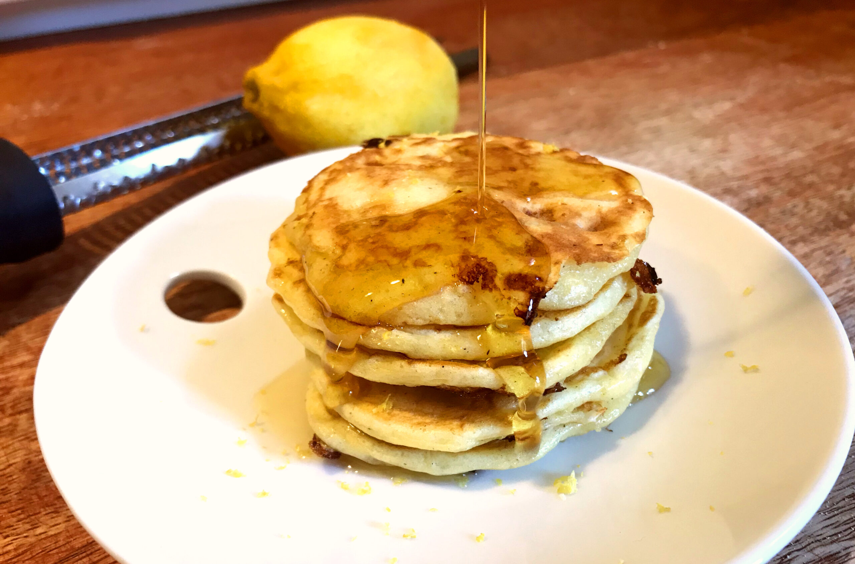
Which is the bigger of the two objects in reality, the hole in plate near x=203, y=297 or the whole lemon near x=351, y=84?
The whole lemon.
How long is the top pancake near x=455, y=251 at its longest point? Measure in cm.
9.7 cm.
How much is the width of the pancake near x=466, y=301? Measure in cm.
9.5 cm.
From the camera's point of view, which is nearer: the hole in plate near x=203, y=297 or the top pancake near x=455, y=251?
The top pancake.
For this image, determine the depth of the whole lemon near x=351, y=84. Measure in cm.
30.2 cm.
